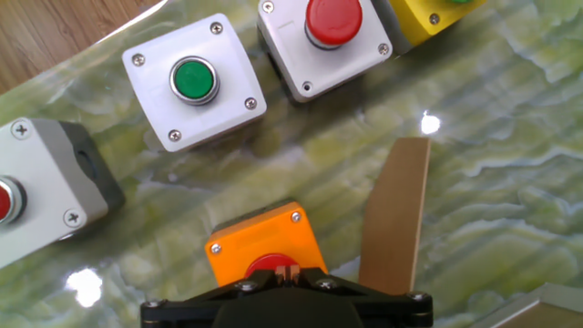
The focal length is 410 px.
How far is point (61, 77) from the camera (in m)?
0.319
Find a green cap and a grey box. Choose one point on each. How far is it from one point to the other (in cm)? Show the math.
Green cap: at (194, 81), depth ≈ 24.9 cm
Grey box: at (41, 186), depth ≈ 24.5 cm
Gap across the image ≈ 11.0 cm
Depth gap = 24.9 - 24.5 = 0.4 cm
Straight-line distance = sqrt(gap across the image^2 + depth gap^2) = sqrt(11.0^2 + 0.4^2) = 11.0 cm
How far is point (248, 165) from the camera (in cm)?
34.0
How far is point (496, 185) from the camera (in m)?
0.361
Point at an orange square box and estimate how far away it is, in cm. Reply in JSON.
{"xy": [262, 241], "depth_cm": 27.9}
